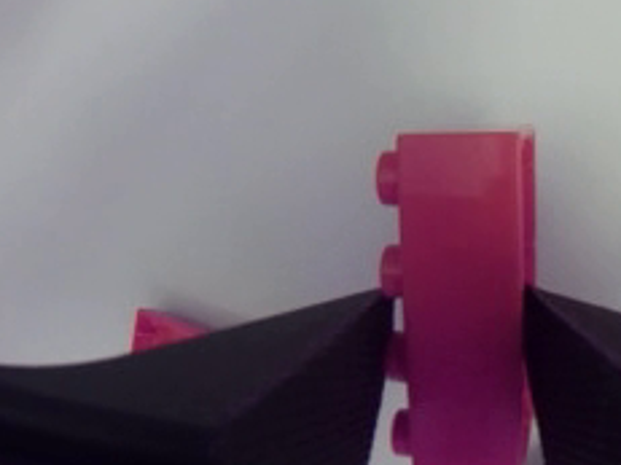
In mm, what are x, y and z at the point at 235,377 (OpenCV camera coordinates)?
(-8, 15, 63)

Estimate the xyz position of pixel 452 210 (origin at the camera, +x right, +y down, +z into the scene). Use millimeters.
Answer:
(24, -4, 103)

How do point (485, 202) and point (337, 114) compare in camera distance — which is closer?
point (485, 202)

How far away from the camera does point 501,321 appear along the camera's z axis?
0.10m

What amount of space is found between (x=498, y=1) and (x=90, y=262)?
16.9 centimetres

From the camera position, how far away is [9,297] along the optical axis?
252 mm

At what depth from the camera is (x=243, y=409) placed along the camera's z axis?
0.178ft

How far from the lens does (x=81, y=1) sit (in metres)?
0.25

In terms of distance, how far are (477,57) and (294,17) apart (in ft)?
0.21

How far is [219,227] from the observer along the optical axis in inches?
7.54

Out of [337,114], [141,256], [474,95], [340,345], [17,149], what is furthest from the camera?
[17,149]

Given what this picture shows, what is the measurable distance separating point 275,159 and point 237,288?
4.0 centimetres

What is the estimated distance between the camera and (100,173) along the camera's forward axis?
22.5 centimetres

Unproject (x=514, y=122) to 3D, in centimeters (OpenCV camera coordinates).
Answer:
(5.1, -2.8, 14.7)

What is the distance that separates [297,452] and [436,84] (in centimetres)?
11.8

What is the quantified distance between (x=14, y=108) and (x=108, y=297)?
118mm

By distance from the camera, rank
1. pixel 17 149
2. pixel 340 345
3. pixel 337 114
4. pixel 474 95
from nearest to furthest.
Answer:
pixel 340 345, pixel 474 95, pixel 337 114, pixel 17 149

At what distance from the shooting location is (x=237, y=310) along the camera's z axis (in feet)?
0.60

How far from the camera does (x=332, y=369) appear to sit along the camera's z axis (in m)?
0.08

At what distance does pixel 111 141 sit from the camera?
8.83 inches

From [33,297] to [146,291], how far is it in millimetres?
72

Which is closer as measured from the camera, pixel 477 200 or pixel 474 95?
pixel 477 200

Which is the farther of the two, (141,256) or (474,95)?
(141,256)
